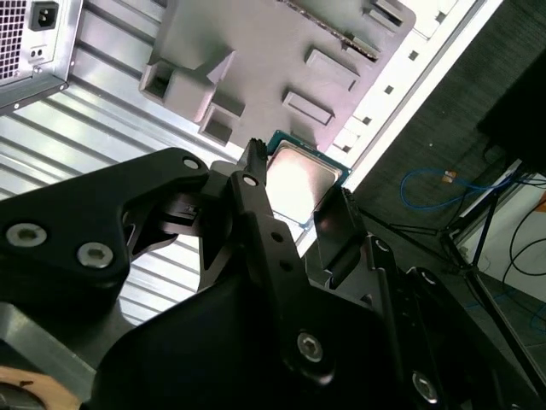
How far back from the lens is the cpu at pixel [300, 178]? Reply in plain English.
From the viewpoint of this photo, the cpu at pixel [300, 178] is 14.8 cm away.
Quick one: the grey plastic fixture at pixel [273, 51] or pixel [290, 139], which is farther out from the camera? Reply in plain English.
Of pixel [290, 139] and the grey plastic fixture at pixel [273, 51], the one sitting further away is the grey plastic fixture at pixel [273, 51].
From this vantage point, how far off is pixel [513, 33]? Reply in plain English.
By my estimate, pixel [513, 33] is 106.3 cm from the camera.
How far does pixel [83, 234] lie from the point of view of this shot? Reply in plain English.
The range from the camera to pixel [83, 234] is 6.6 cm.
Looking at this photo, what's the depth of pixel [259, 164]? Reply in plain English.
In this image, the depth of pixel [259, 164] is roughly 12.9 cm.
